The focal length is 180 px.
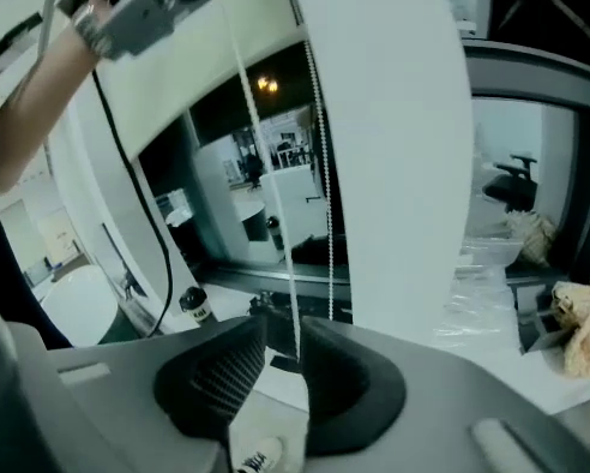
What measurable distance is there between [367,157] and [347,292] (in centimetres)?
46.5

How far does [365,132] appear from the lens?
99 mm

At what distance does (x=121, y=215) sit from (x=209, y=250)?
549 millimetres

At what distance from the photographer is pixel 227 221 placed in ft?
3.078

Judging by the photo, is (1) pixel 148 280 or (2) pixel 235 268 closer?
(1) pixel 148 280

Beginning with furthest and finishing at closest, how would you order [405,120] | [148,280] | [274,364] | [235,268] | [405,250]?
[235,268]
[148,280]
[274,364]
[405,250]
[405,120]

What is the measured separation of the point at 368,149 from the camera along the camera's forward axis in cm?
10.3

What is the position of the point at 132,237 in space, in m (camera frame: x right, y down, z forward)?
(-0.585, 0.007, 0.517)

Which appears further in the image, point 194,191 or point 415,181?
point 194,191

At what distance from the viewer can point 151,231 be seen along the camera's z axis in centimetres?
58.5

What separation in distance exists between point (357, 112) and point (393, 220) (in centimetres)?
7.6

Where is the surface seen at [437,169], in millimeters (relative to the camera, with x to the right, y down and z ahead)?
(88, -40, 92)

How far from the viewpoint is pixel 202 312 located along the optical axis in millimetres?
497

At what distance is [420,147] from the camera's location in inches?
3.53

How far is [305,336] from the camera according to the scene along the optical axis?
0.308 feet

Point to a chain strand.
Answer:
(270, 172)

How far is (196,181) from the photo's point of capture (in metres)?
0.789

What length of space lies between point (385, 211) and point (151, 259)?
0.777 meters
